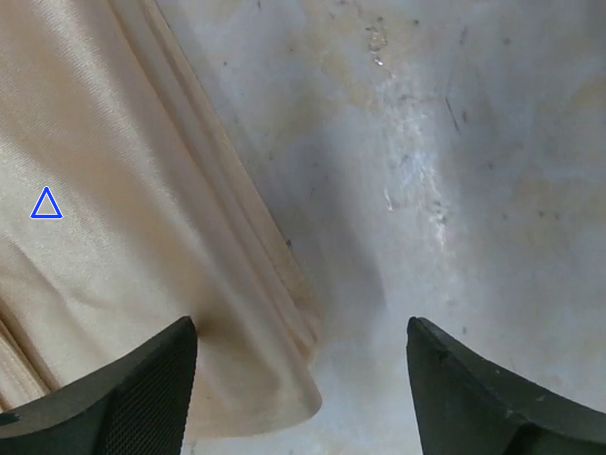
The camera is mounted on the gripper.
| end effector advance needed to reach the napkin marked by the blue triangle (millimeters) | 30 |
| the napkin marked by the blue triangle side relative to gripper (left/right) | left |
